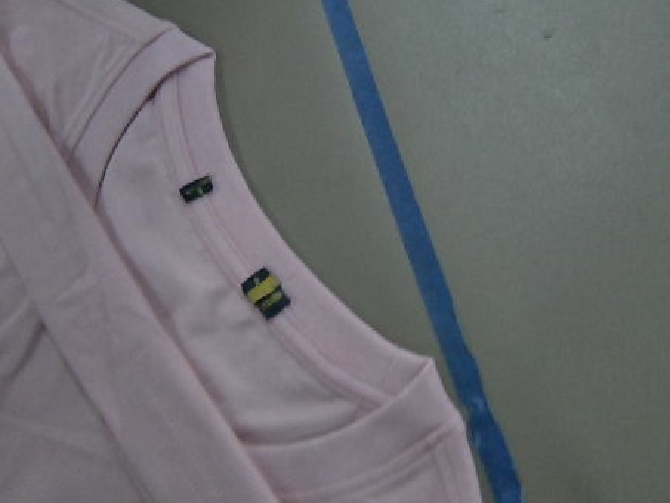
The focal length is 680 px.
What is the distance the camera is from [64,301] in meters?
0.259

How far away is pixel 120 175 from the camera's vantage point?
0.271 metres

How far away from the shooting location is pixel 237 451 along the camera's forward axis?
234mm

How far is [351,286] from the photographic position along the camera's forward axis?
0.246 metres

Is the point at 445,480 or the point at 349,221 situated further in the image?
the point at 349,221

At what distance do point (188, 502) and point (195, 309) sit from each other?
2.57 inches

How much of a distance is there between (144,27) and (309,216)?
0.366 ft

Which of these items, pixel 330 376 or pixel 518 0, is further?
pixel 518 0

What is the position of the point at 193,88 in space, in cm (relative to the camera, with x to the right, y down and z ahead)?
(-5.7, -6.6, 27.7)

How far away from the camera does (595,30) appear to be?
257 millimetres

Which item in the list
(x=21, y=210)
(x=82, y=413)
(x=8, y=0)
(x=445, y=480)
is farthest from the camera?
(x=8, y=0)

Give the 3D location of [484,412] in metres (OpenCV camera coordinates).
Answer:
(0.050, 0.054, 0.228)

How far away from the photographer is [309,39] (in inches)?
10.83

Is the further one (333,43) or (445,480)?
(333,43)

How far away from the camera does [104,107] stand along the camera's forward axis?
281mm

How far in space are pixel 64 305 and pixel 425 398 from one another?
0.137 m

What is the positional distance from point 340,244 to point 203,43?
0.105 metres

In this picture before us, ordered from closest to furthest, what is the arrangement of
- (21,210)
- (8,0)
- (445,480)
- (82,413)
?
(445,480), (82,413), (21,210), (8,0)

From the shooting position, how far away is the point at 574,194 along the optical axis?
242 mm

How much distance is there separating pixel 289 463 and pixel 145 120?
0.144 m

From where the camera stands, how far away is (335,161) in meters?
0.260

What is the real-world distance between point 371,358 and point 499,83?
0.115 metres

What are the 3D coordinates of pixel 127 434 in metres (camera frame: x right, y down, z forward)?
(-0.072, 0.063, 0.242)
